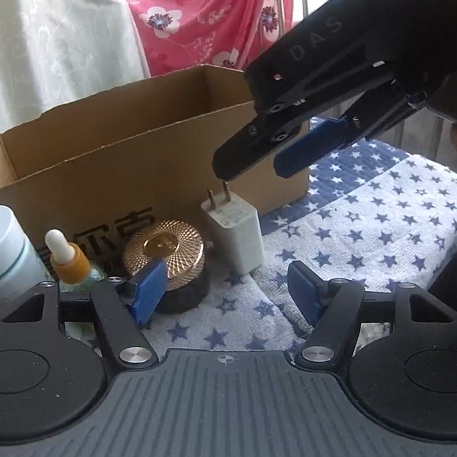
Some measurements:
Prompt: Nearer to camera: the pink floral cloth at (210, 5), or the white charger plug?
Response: The white charger plug.

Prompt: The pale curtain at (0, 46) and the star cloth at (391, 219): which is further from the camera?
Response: The pale curtain.

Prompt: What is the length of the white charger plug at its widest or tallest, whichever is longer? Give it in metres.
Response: 0.064 metres.

